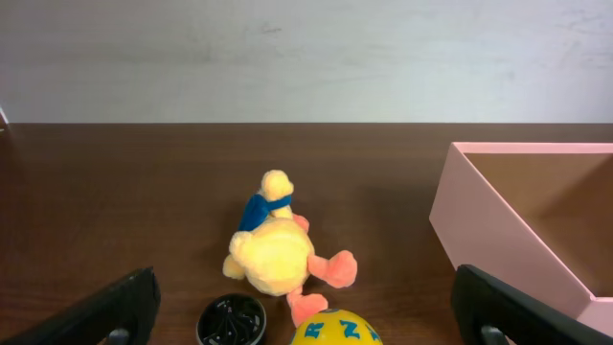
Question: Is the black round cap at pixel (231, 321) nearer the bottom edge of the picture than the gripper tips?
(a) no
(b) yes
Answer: b

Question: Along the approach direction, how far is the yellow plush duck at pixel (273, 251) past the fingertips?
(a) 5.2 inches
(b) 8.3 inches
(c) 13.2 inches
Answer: a

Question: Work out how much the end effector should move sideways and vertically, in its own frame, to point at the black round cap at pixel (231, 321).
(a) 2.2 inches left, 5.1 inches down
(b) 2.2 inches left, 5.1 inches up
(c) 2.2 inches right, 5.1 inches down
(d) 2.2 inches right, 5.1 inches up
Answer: a

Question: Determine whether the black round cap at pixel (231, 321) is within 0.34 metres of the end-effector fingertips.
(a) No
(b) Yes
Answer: b

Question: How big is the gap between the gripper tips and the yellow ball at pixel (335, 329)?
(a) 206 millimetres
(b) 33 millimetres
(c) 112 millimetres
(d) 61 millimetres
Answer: c

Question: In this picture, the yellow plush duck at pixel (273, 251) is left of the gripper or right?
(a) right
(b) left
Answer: b

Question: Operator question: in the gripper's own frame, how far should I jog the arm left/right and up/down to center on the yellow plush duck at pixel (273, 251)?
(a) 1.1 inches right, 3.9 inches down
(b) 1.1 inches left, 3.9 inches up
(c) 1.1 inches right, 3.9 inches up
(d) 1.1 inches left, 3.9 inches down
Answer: d

